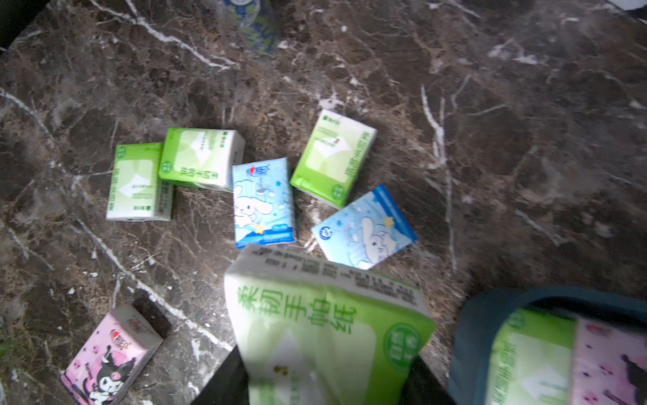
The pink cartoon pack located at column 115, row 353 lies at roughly 20.3 cm from the camera.
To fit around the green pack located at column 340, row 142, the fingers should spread 5.1 cm.
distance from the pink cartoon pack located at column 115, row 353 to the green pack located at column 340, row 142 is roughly 26.7 cm
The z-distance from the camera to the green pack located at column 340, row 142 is 20.0 cm.
